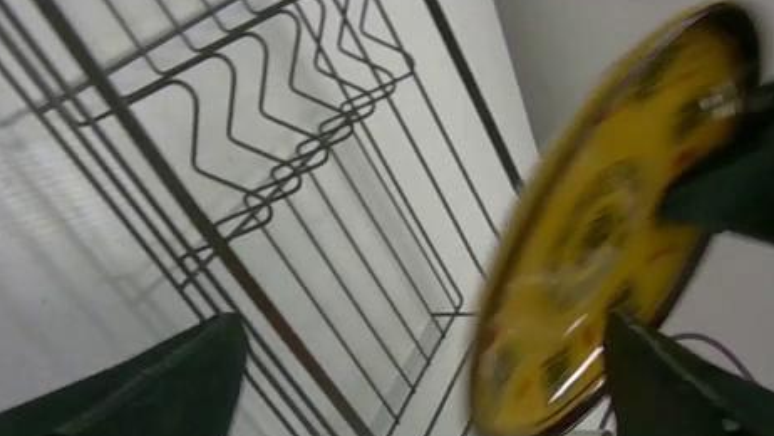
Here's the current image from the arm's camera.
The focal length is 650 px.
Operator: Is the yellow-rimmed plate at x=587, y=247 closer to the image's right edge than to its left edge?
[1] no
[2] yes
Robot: 2
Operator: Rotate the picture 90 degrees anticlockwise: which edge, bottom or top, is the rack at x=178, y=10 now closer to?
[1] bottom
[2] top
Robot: 1
